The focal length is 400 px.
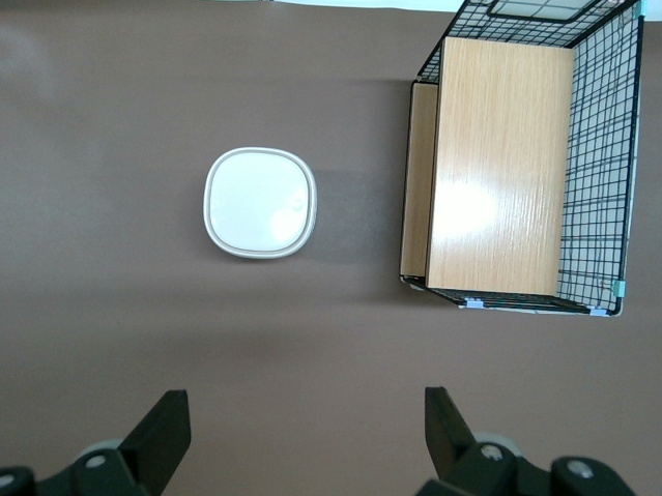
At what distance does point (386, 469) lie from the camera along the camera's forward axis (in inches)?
24.47

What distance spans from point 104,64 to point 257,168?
1.091ft

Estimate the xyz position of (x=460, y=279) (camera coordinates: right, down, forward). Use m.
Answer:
(0.149, 0.036, 0.455)

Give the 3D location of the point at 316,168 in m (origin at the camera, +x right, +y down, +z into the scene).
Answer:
(-0.022, -0.121, 0.607)

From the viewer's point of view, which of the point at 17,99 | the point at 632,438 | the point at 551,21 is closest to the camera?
the point at 551,21

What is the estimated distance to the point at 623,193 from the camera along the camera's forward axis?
37.8 cm

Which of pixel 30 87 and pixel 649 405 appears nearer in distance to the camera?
pixel 30 87

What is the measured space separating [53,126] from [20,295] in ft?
0.84

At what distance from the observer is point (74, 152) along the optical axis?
59.3 centimetres

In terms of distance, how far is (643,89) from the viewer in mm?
622

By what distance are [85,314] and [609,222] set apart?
69.0 cm

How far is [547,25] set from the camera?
0.43 meters

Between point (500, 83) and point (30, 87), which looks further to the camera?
point (30, 87)

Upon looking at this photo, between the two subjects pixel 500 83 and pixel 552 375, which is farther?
pixel 552 375

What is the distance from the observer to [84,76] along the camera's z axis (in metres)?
0.59

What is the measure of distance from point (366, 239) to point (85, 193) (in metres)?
0.43

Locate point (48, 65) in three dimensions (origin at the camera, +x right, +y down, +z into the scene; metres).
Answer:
(-0.417, -0.269, 0.588)

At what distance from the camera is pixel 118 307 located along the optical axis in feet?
1.97

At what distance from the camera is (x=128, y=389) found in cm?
60.3

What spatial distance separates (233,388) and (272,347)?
3.44 inches

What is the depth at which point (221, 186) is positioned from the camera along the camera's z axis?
18.35 inches

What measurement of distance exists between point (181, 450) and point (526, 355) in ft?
2.04

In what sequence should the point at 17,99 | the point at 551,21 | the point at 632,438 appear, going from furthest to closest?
the point at 632,438 → the point at 17,99 → the point at 551,21
